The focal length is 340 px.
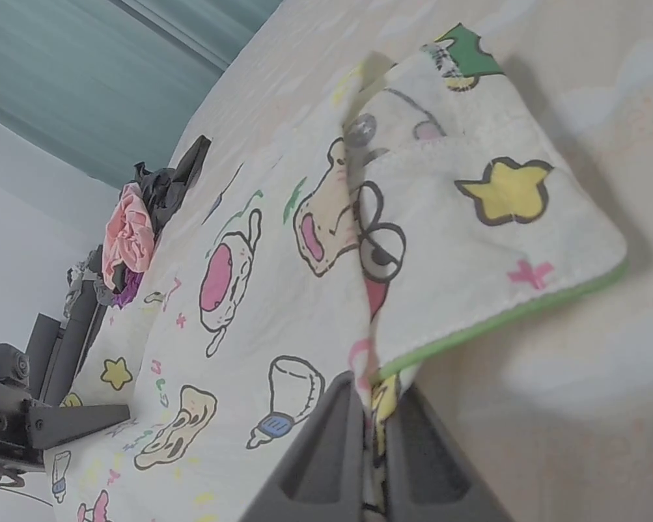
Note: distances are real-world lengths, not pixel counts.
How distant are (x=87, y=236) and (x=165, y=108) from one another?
46.42 inches

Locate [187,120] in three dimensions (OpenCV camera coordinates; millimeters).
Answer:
(-864, -819, 1864)

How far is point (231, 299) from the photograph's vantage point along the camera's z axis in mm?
144

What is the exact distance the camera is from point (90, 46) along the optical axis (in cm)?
142.6

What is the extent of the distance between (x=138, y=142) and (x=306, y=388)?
2.46 meters

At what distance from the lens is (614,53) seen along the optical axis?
0.232ft

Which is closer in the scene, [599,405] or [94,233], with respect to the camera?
[599,405]

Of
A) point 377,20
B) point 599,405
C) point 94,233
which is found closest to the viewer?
point 599,405

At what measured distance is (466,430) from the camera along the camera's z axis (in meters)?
0.08

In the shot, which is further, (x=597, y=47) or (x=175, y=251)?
(x=175, y=251)

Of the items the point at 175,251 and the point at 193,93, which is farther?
the point at 193,93

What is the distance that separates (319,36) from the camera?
1.090 ft

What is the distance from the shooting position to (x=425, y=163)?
87 millimetres

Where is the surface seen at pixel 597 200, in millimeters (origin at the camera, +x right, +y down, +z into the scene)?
(69, -13, 69)

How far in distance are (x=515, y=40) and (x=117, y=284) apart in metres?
0.73

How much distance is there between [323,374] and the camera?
10.1cm

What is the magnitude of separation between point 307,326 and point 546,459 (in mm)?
75

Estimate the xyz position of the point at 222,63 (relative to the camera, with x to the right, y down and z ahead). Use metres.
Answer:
(-0.558, -0.980, 1.508)

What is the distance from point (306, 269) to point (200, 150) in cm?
56.8

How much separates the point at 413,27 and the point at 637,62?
5.83 inches

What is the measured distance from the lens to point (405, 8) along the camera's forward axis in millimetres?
194

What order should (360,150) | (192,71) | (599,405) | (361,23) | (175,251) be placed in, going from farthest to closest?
(192,71) > (175,251) > (361,23) > (360,150) > (599,405)

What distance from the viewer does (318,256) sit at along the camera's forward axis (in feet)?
0.34
